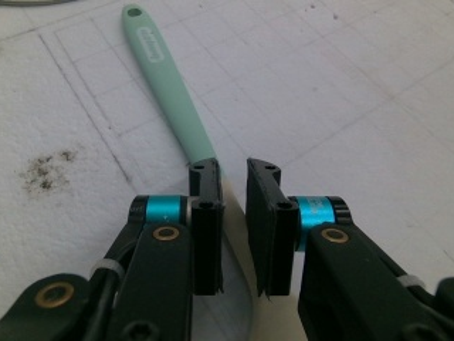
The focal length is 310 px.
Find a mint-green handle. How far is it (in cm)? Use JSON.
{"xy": [145, 39], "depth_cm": 15.2}
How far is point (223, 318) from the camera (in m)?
0.100
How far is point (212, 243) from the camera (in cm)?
7.6
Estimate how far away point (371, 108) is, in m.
0.143
